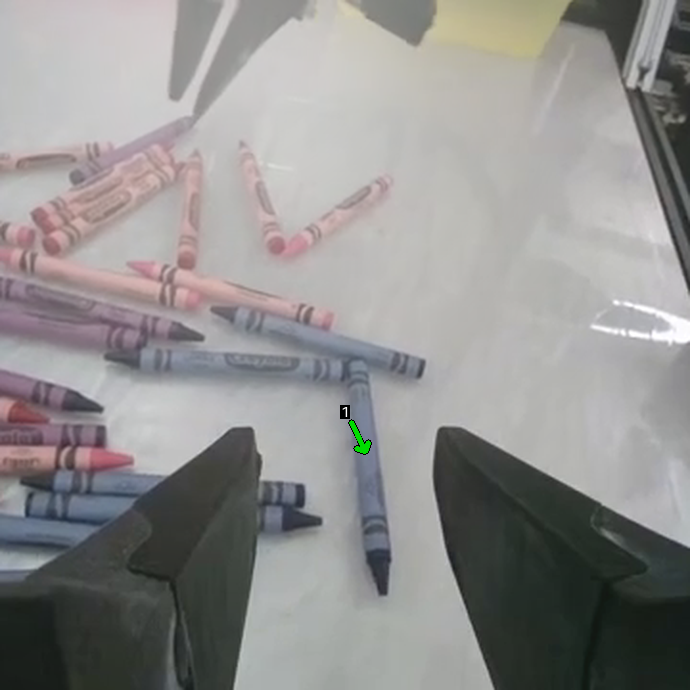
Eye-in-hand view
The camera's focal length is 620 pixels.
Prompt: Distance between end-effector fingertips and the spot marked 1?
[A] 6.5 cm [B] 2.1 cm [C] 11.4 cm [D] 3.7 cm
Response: [C]

